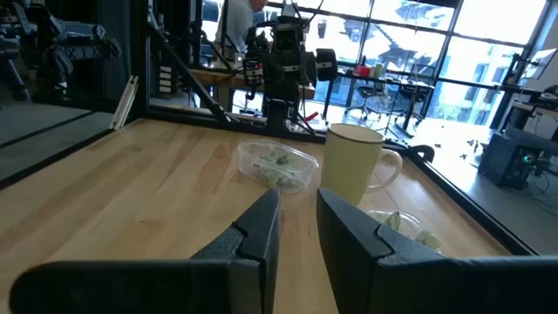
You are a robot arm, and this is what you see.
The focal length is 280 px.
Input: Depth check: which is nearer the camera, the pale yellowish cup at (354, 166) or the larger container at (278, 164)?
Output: the pale yellowish cup
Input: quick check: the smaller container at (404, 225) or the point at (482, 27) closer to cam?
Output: the smaller container at (404, 225)
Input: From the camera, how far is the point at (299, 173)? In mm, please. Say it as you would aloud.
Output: four hundred ninety-six millimetres
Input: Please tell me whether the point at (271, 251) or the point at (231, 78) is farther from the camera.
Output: the point at (231, 78)
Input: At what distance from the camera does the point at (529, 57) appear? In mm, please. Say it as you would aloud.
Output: three thousand eight hundred thirty-nine millimetres
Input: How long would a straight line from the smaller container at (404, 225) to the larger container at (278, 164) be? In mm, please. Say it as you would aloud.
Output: two hundred fifty-one millimetres
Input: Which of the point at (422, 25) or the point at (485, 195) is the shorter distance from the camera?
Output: the point at (485, 195)
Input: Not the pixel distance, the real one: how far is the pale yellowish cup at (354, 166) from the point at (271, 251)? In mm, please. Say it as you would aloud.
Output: three hundred ninety-four millimetres
